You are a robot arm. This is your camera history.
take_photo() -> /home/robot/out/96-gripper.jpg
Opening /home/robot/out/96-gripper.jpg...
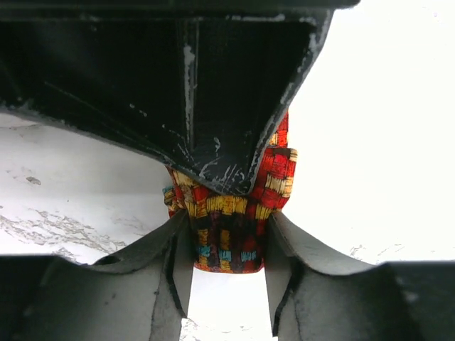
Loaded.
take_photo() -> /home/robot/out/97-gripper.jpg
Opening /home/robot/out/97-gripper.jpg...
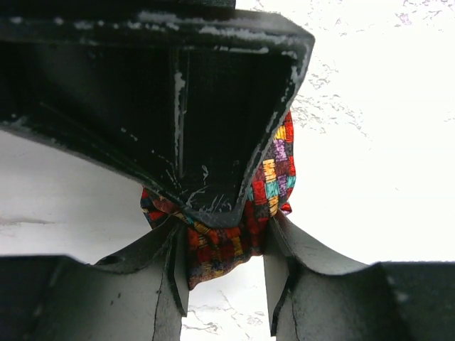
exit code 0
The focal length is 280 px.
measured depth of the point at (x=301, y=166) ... 16.7 centimetres.
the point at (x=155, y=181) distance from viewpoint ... 8.8 centimetres.
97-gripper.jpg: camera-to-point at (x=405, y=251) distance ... 19.5 centimetres.
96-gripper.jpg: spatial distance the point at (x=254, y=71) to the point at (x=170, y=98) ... 2.2 centimetres.
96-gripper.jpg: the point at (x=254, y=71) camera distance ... 6.8 centimetres.
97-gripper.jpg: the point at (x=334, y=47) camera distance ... 15.2 centimetres.
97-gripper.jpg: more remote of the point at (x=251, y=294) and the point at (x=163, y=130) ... The point at (x=251, y=294).
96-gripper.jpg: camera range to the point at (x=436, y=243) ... 17.8 centimetres.
